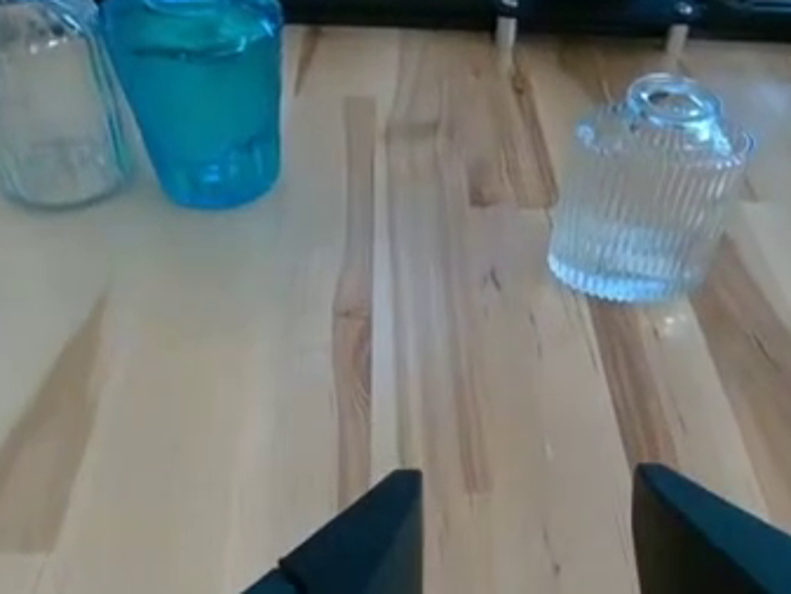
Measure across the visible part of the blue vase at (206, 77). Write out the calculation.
True size ≈ 6.1 cm
Endpoints: (120, 77), (280, 77)
Size in the image = 280 - 120 = 160 px
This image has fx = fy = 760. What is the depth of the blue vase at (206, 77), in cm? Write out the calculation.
Distance = focal length · true size / size in the image = 760 · 6.1 / 160 = 29.0 cm
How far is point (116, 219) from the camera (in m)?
0.331
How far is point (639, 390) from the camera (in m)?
0.285
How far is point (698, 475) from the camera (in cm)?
26.1
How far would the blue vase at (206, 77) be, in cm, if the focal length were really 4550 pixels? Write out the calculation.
Distance = focal length · true size / size in the image = 4550 · 6.1 / 160 = 173.5 cm
